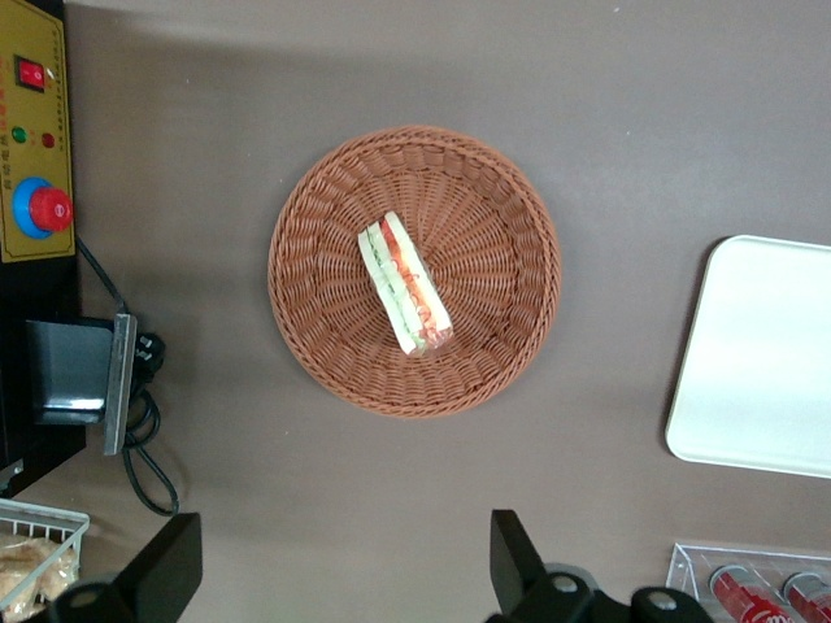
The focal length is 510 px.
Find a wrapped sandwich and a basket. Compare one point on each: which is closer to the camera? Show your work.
Wrapped sandwich: pixel (405, 284), depth ≈ 46.5 cm
Basket: pixel (507, 351), depth ≈ 53.9 cm
Comparison: 46.5 < 53.9
Answer: wrapped sandwich
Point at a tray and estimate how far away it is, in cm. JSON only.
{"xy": [765, 365], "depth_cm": 57.2}
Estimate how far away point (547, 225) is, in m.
0.491
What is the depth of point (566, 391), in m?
0.585
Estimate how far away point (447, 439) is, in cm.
59.9
